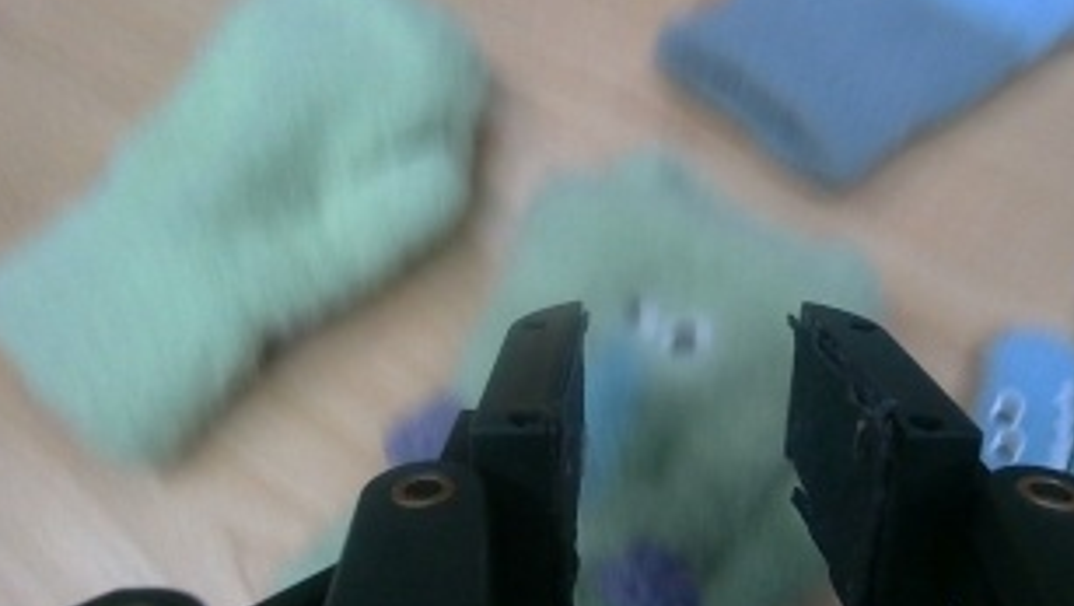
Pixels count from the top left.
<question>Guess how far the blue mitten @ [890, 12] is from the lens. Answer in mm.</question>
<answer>Roughly 173 mm.</answer>
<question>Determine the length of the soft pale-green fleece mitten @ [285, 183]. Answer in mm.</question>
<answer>Roughly 108 mm.</answer>
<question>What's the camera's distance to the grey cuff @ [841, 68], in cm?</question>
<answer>Roughly 16.4 cm.</answer>
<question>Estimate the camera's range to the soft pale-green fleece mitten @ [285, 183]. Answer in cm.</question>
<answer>Roughly 15.1 cm.</answer>
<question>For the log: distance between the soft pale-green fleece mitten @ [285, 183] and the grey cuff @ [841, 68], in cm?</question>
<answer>Roughly 11.8 cm.</answer>
